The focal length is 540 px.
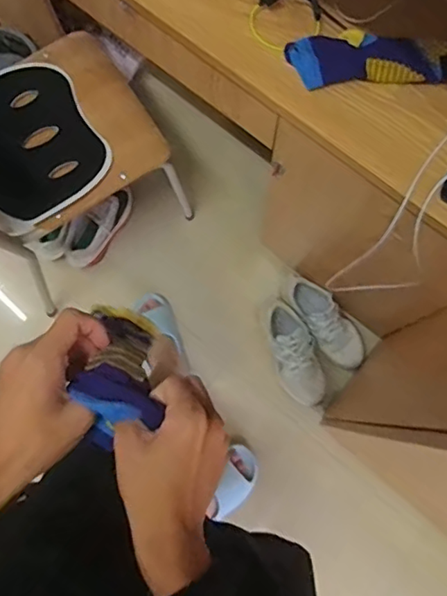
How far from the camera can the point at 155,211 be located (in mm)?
1478

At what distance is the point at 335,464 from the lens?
1568 millimetres

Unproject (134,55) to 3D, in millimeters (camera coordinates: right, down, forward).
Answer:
(-240, -652, 1391)

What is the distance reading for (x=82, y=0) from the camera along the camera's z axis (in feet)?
2.98

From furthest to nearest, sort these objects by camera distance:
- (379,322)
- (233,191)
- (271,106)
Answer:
1. (233,191)
2. (379,322)
3. (271,106)

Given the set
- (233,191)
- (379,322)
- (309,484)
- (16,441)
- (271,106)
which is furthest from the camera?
(309,484)

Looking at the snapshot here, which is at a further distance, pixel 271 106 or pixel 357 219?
pixel 357 219

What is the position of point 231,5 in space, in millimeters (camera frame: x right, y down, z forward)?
(13, -449, 786)

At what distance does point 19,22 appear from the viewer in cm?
134.4

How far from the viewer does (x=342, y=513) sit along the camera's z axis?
1571 millimetres

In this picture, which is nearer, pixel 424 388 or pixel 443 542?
pixel 424 388

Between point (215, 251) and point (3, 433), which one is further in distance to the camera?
point (215, 251)

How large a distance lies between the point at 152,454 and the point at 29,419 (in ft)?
0.30

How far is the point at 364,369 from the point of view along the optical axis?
4.085ft

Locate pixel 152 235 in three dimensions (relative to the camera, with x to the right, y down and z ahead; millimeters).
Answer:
(-199, -178, 1508)

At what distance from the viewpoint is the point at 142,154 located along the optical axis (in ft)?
3.52

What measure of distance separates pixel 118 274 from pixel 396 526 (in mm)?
986

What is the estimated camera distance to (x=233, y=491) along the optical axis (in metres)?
1.27

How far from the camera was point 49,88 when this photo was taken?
3.490 feet

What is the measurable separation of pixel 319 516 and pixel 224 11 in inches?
53.07

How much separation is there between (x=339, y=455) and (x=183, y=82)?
3.629 ft

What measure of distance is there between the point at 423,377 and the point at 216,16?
0.65 meters

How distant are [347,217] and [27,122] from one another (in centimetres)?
76.5
